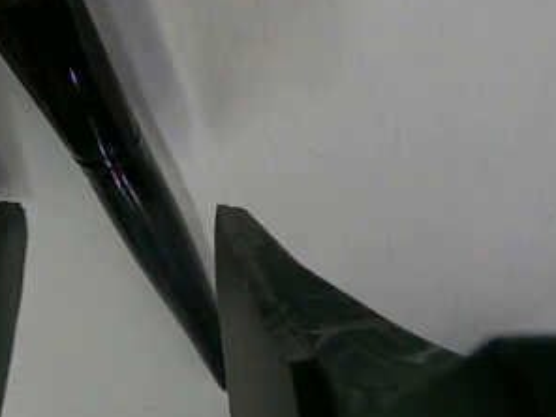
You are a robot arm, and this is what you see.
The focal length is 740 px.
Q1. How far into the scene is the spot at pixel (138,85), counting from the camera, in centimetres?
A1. 14.1

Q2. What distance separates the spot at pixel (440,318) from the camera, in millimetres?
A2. 276

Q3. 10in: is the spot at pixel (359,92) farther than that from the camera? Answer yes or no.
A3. no

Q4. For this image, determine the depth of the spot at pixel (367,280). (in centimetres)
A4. 23.5

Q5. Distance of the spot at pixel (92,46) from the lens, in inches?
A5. 4.9

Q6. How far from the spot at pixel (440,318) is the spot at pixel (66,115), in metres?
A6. 0.183

